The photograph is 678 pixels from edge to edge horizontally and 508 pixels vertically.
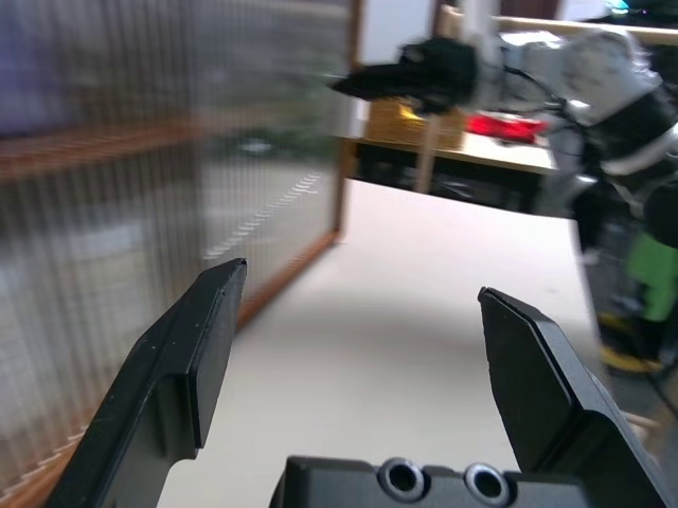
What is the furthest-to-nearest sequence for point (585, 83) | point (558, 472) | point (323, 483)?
1. point (585, 83)
2. point (558, 472)
3. point (323, 483)

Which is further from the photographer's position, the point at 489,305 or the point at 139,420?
the point at 489,305

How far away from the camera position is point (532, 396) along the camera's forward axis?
0.083 m

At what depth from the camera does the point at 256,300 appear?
45.2 cm

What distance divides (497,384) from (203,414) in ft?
0.218

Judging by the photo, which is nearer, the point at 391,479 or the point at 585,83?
the point at 391,479

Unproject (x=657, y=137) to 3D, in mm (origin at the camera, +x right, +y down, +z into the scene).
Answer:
(268, -100, 347)

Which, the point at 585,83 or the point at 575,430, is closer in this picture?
the point at 575,430

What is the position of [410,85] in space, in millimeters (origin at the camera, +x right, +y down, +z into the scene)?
(63, -152, 370)

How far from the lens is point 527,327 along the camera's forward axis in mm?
86

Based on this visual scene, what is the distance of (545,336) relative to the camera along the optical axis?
0.083m

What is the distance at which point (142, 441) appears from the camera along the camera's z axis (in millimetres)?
63

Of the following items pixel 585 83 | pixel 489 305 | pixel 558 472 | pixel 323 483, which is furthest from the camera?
pixel 585 83

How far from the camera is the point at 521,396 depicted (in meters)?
0.086

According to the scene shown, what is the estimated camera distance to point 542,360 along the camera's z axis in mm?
80

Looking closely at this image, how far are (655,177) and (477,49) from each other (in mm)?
191

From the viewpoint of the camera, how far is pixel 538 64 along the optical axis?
0.359 m

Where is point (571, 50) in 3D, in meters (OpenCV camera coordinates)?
(0.198, -0.175, 0.351)

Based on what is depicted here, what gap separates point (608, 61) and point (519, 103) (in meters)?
0.072

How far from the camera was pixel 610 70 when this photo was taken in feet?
1.120

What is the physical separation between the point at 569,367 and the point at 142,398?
2.90 inches

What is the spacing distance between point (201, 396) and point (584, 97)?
0.408 meters

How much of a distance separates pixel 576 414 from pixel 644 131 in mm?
378
